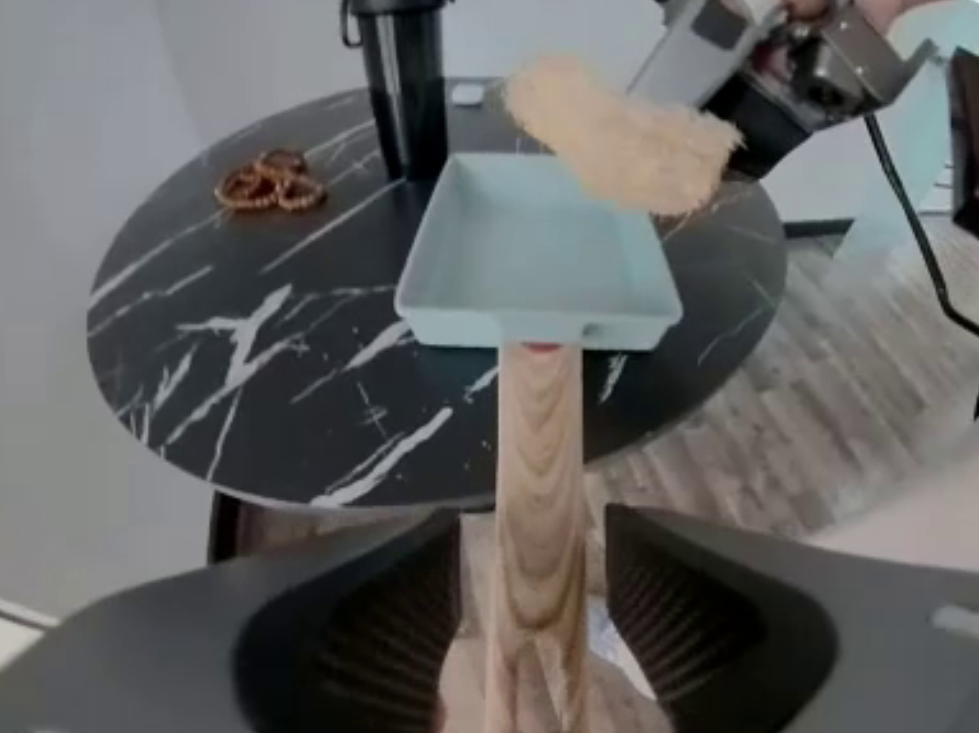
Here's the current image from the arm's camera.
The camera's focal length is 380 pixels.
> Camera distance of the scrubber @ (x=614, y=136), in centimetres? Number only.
13.0
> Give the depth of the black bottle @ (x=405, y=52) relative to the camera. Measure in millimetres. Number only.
293
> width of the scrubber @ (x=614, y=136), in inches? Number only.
1.5
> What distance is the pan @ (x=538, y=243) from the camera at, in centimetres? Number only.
30.2
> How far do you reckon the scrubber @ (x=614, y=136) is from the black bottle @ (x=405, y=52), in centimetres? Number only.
27.9
